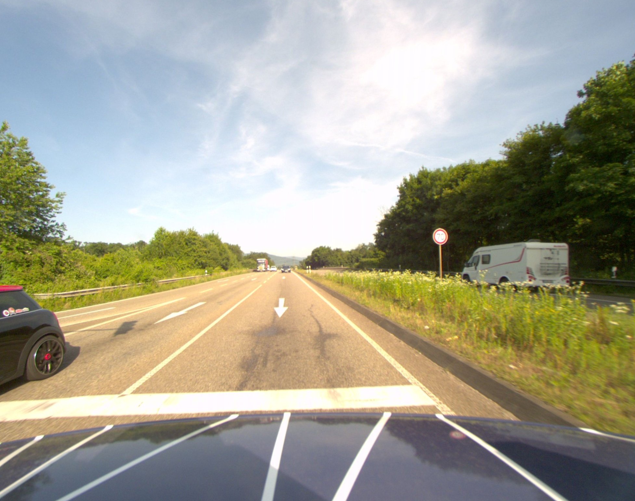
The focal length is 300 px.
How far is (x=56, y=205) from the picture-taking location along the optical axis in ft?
58.5

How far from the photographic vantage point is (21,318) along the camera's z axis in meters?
3.70

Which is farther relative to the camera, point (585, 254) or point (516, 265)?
point (516, 265)

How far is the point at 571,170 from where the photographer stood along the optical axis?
1953cm

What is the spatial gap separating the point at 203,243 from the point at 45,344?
46.5m

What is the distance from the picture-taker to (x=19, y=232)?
16.2 meters

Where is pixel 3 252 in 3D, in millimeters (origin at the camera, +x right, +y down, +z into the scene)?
(-16000, 115, 13458)

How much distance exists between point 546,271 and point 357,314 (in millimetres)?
10846

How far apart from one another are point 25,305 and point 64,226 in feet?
69.1

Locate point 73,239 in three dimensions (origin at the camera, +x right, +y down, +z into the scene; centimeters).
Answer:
(-1788, -81, 1985)

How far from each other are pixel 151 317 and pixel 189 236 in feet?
123

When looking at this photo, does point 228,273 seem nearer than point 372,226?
Yes

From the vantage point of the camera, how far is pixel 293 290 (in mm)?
18292

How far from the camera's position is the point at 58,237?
753 inches

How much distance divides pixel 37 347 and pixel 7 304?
714mm

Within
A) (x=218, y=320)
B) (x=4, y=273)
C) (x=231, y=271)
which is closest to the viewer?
(x=218, y=320)

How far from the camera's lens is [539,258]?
49.8ft

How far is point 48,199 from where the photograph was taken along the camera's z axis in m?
16.4

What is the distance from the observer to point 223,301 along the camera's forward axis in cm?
1373

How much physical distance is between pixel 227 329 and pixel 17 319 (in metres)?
4.47

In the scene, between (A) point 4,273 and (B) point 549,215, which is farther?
(B) point 549,215

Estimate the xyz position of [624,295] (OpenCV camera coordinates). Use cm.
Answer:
(1432, 221, 1551)

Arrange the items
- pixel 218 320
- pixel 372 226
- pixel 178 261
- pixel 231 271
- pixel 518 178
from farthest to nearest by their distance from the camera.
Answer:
pixel 372 226
pixel 231 271
pixel 178 261
pixel 518 178
pixel 218 320
